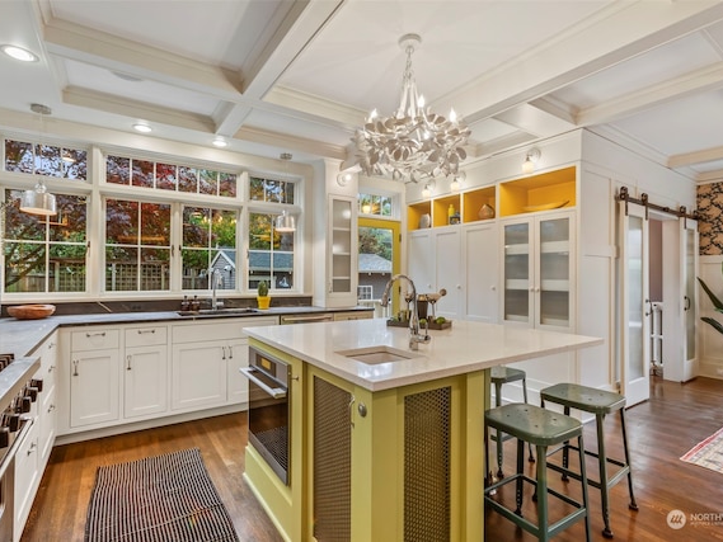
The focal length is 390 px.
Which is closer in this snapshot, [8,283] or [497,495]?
[497,495]

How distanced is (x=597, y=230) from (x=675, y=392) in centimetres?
242

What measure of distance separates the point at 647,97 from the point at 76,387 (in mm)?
4923

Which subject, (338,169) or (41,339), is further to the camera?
(338,169)

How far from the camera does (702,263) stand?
5.25 metres

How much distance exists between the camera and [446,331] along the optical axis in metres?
2.55

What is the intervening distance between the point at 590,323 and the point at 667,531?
186cm

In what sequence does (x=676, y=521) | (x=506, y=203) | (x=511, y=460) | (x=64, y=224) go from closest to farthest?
(x=676, y=521) < (x=511, y=460) < (x=64, y=224) < (x=506, y=203)

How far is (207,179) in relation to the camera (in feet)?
13.8

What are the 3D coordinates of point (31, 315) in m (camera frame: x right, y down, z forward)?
(-2.64, 0.36, 3.03)

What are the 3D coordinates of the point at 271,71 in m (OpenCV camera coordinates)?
(-0.59, -1.31, 2.52)

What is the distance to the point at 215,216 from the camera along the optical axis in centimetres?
427

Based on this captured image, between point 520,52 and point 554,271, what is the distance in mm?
2062

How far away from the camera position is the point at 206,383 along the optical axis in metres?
3.52

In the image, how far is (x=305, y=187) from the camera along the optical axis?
4734 millimetres

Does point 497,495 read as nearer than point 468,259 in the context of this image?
Yes

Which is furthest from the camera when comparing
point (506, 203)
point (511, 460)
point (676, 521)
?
point (506, 203)

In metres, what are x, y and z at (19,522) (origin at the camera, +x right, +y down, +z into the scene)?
(-1.63, 1.20, 1.80)

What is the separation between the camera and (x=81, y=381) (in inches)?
117

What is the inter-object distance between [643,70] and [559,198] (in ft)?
5.17

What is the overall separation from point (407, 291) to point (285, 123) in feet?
8.55

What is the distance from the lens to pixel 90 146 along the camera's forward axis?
11.6 ft

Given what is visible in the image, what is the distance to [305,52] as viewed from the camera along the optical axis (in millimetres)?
2546
